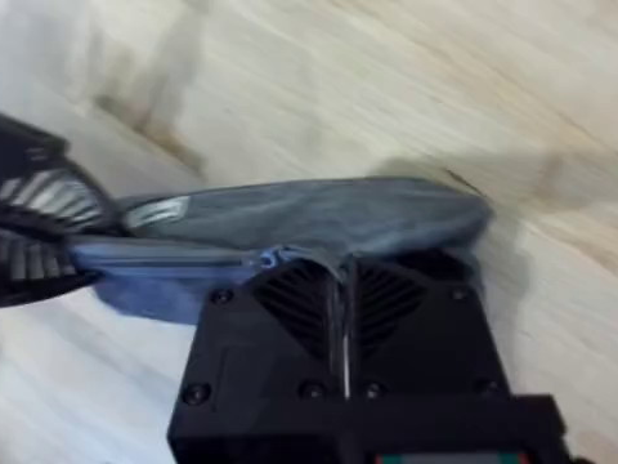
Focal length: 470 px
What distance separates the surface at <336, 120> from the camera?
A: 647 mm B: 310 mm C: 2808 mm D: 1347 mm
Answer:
B: 310 mm
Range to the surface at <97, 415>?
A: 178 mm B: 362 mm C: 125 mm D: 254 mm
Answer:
B: 362 mm
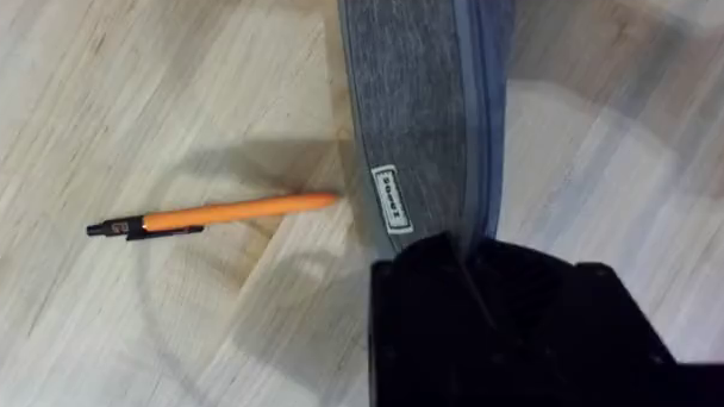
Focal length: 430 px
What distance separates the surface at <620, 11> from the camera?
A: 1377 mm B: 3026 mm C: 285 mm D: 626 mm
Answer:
C: 285 mm
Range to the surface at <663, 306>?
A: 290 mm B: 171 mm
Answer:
A: 290 mm
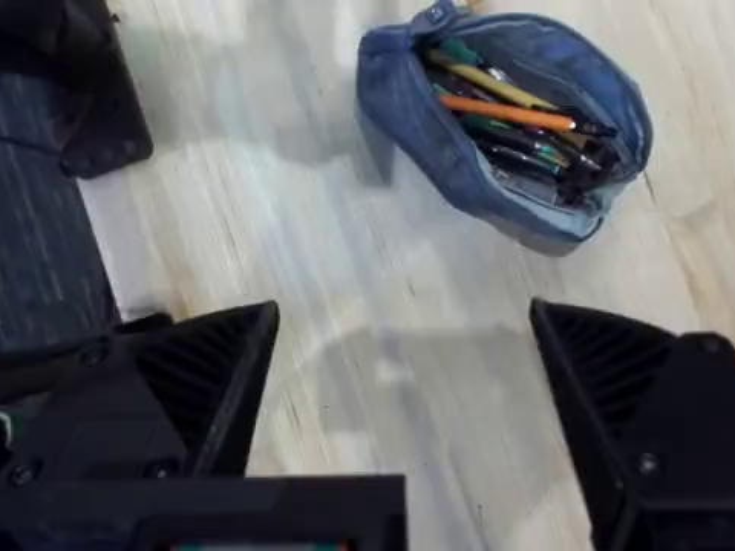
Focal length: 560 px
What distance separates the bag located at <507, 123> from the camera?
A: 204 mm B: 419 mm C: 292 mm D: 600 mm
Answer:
B: 419 mm
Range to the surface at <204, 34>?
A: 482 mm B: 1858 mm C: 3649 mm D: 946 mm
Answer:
A: 482 mm
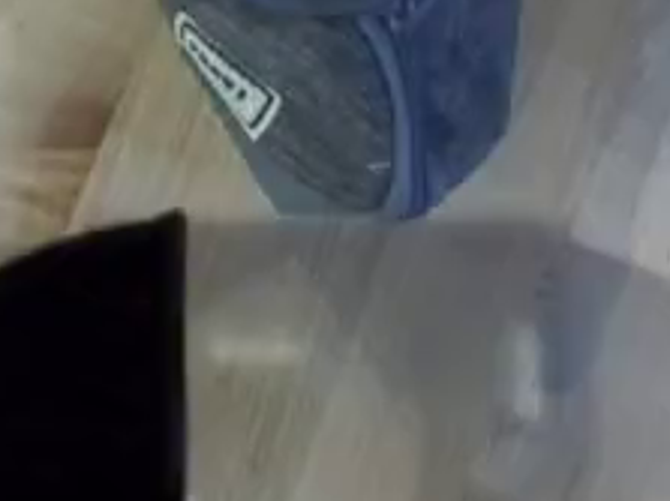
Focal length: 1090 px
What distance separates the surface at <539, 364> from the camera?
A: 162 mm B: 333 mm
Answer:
B: 333 mm
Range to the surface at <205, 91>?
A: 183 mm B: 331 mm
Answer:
B: 331 mm
